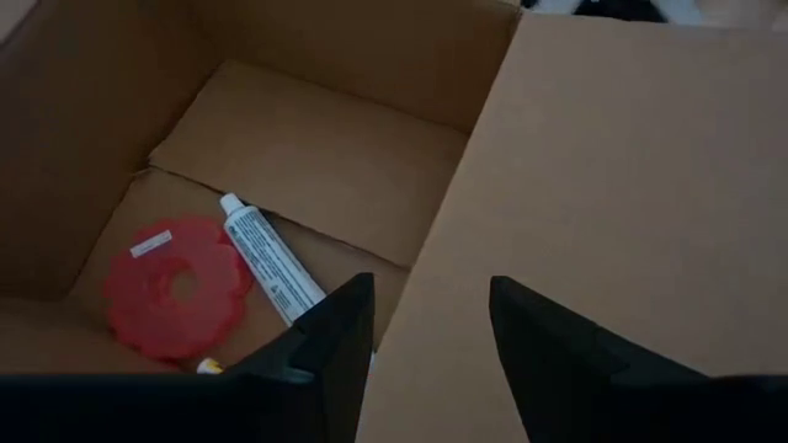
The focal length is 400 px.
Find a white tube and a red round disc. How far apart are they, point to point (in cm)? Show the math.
White tube: pixel (265, 257), depth: about 32.8 cm
Red round disc: pixel (172, 283), depth: about 33.8 cm
Gap across the image: about 8.6 cm
Depth gap = 33.8 - 32.8 = 1.0 cm
Straight-line distance = sqrt(gap across the image^2 + depth gap^2) = sqrt(8.6^2 + 1.0^2) = 8.7 cm
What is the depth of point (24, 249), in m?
0.321
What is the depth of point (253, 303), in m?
0.342
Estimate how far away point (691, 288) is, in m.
0.167
